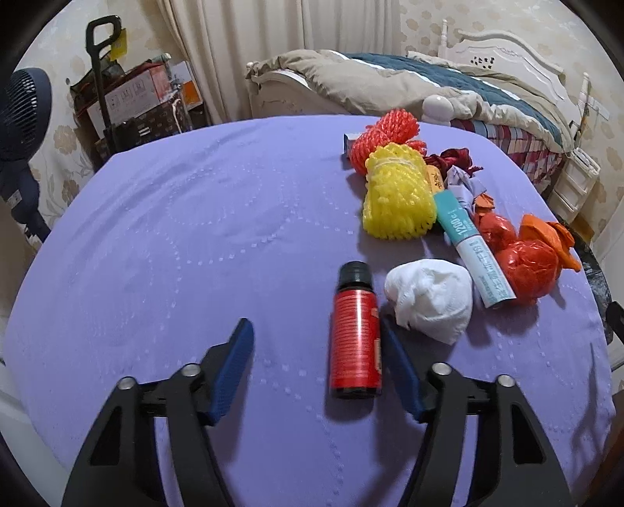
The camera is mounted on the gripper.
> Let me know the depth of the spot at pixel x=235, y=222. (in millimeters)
185 millimeters.
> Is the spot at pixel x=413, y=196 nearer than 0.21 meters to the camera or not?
Yes.
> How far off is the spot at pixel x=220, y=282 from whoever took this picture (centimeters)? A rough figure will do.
15 centimeters.
